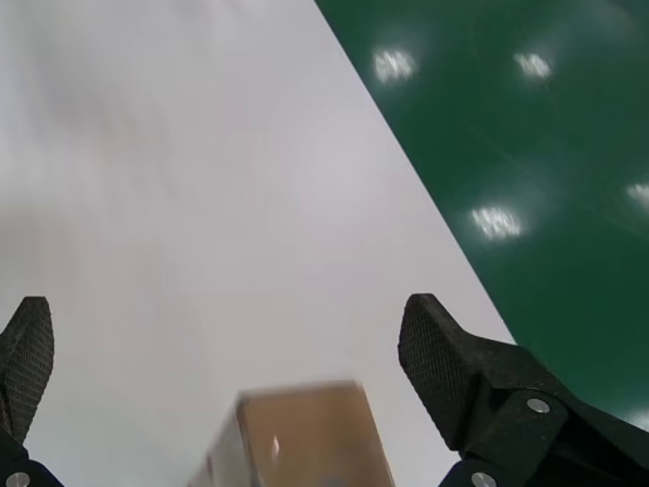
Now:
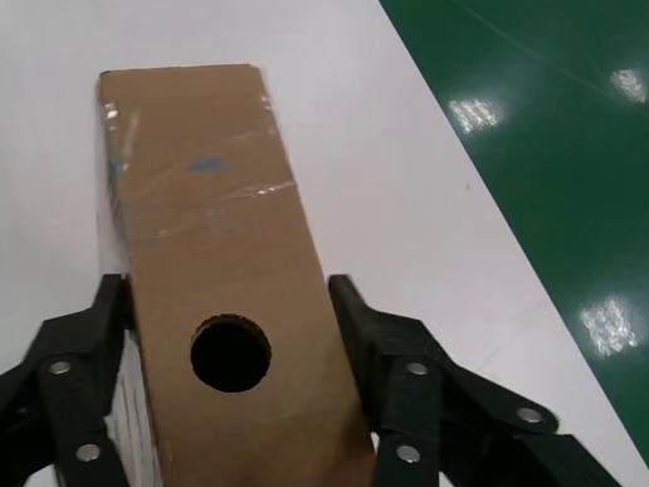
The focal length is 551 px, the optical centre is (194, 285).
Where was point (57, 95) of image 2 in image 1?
[140, 288]
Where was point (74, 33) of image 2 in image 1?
[155, 230]
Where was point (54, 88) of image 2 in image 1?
[138, 282]
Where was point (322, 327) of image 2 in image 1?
out of view
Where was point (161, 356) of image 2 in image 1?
out of view
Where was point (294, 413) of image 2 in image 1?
out of view
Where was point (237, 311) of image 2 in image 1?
out of view
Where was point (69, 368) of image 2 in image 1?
on the gripper
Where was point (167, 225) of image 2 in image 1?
out of view
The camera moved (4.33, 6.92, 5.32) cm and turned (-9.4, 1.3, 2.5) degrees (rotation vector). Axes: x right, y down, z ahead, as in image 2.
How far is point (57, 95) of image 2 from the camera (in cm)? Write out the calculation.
In image 1: (140, 288)
Lens distortion: small
With the camera's turn undone = (140, 288) rotated by (9.4, -1.3, -2.5) degrees = (125, 199)
Parallax in y = 199 - 95 = 104 px
Pixels from centre = 199 - 285 = -86 px
Depth = (focal length * move down - pixels from centre * move ahead) / parallax = (551 * 6.92 - (-86) * 5.32) / 104 = (3812.92 - (-457.52)) / 104 = 4270.44 / 104 = 41.1 cm
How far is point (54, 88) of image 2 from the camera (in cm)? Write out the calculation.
In image 1: (138, 282)
Lens distortion: small
With the camera's turn undone = (138, 282) rotated by (9.4, -1.3, -2.5) degrees = (122, 193)
Parallax in y = 193 - 88 = 105 px
Pixels from centre = 193 - 285 = -92 px
Depth = (focal length * move down - pixels from centre * move ahead) / parallax = (551 * 6.92 - (-92) * 5.32) / 105 = (3812.92 - (-489.44)) / 105 = 4302.36 / 105 = 41.0 cm
